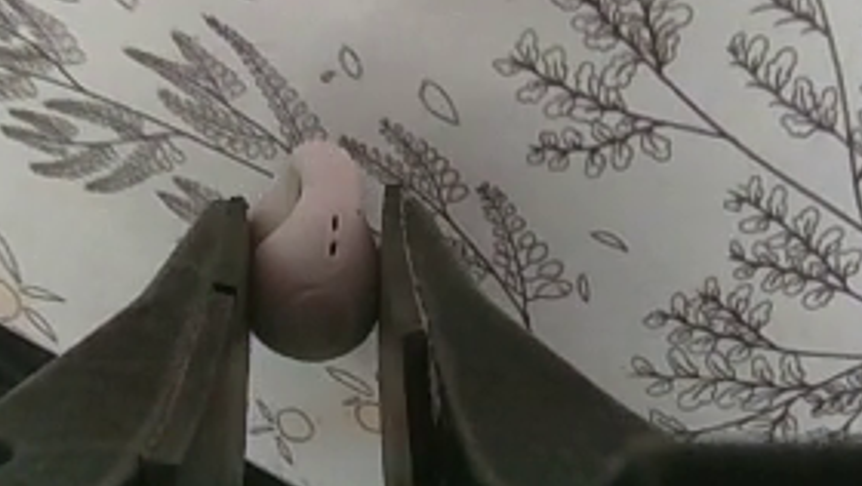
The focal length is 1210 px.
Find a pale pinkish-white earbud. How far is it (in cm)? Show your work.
Position in the image: (312, 315)
Edges: (314, 143), (314, 361)
Apparent size = 361 − 143 = 218 px
Physical size ≈ 2.6 cm
Depth = focal length × physical size / apparent size = 1210 × 2.6 / 218 = 14.4 cm
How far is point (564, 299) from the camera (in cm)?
16.7
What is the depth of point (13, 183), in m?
0.187
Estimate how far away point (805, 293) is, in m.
0.157
